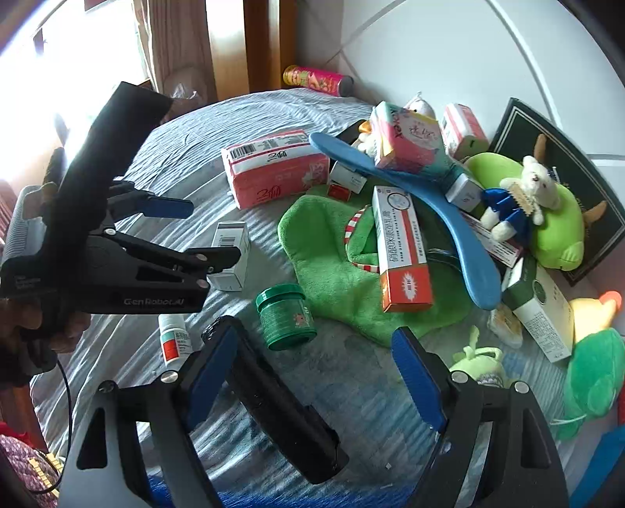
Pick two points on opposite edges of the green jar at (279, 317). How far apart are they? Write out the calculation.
Actual size ≈ 3.9 cm
Endpoints: (260, 324), (308, 308)
Size in pixels = √((308 − 260)² + (324 − 308)²) = 51 px
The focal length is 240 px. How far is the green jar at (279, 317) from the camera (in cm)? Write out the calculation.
Depth = focal length × actual size ÷ size in pixels = 240 × 3.9 ÷ 51 = 18.4 cm
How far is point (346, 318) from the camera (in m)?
0.203
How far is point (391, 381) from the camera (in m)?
0.179
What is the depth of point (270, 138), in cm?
27.3
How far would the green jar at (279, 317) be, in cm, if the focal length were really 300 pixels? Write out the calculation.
Depth = focal length × actual size ÷ size in pixels = 300 × 3.9 ÷ 51 = 22.9 cm
